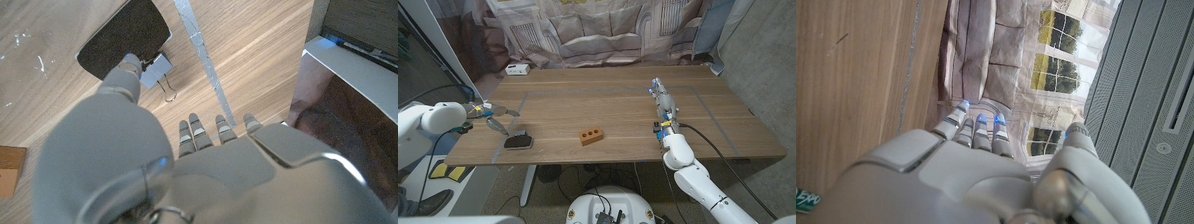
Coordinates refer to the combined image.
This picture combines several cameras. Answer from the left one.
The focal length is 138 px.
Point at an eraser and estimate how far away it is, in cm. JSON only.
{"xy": [121, 37], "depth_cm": 16.1}
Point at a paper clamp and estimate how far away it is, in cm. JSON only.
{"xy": [155, 67], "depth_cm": 20.0}
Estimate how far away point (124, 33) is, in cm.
16.0
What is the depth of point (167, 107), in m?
0.30
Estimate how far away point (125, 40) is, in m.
0.17
